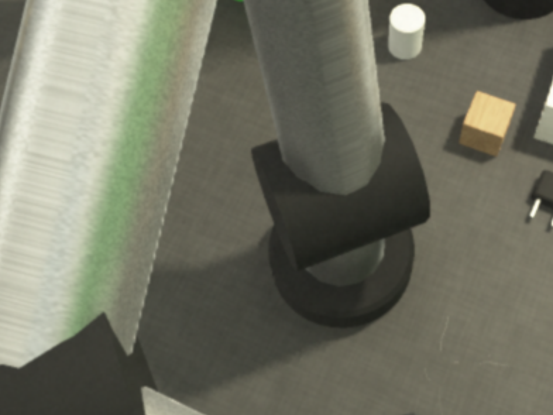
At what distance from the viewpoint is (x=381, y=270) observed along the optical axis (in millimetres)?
707

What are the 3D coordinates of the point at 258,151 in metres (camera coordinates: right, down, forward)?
(-0.011, -0.037, 0.597)

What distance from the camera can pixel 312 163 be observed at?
0.557 metres

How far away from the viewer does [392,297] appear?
0.701 meters

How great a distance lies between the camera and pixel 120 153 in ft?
1.083

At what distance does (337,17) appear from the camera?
1.566 ft

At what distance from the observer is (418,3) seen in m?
0.855

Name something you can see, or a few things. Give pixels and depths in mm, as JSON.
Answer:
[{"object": "cube", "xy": [487, 123], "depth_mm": 754}, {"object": "cylinder", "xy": [405, 31], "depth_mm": 790}]

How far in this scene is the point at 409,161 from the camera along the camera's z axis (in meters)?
0.581

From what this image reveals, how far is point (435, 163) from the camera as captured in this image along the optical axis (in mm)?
782

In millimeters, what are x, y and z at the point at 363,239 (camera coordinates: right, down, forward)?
(58, 21, 600)
